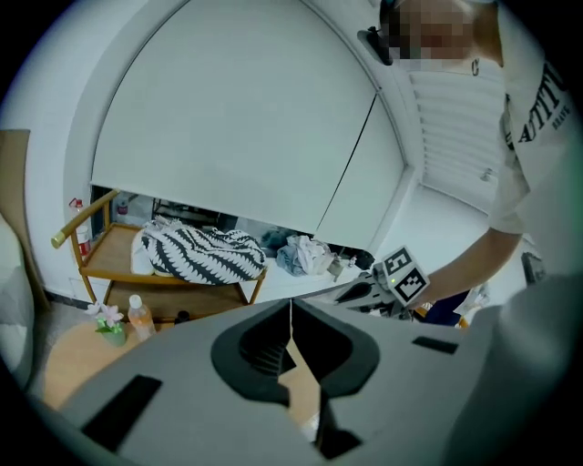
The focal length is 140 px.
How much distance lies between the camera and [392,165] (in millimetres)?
1818

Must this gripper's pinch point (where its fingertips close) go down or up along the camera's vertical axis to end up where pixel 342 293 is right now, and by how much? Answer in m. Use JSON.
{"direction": "down", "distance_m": 0.090}

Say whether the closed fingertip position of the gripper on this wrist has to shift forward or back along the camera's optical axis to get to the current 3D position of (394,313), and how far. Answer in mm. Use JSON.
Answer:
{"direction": "forward", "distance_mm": 107}

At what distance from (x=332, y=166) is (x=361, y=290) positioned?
1150 millimetres

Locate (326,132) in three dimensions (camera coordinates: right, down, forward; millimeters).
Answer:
(284, -813, 962)

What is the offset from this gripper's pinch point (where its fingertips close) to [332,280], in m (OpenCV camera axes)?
(0.549, 0.602, 1.654)

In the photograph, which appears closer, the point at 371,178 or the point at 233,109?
the point at 233,109

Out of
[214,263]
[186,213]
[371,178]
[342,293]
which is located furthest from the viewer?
[371,178]

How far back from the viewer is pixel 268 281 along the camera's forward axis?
1.08 meters

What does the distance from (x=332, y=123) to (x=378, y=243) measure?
2.33 metres

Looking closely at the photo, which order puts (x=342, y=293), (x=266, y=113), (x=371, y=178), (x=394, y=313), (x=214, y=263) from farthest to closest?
(x=371, y=178)
(x=266, y=113)
(x=214, y=263)
(x=342, y=293)
(x=394, y=313)

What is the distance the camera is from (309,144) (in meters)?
0.94

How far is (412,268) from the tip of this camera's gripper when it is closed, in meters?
0.21

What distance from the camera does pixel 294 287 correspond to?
131.0 centimetres

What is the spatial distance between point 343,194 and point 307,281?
101.4cm

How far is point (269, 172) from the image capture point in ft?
2.88

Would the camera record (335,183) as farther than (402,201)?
No

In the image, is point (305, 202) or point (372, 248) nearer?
point (305, 202)

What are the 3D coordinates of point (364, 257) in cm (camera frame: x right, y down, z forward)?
(131.5, 44.8, 229.4)

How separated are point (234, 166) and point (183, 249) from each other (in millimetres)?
587

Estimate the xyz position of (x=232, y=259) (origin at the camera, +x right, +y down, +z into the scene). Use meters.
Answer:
(-0.194, 0.092, 0.433)

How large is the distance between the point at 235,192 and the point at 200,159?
28.0 centimetres

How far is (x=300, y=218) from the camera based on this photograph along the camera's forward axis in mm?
1225

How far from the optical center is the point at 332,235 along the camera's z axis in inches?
64.31

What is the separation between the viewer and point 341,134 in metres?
1.04

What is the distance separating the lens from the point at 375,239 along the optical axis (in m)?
2.49

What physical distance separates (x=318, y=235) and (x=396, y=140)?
200.8cm
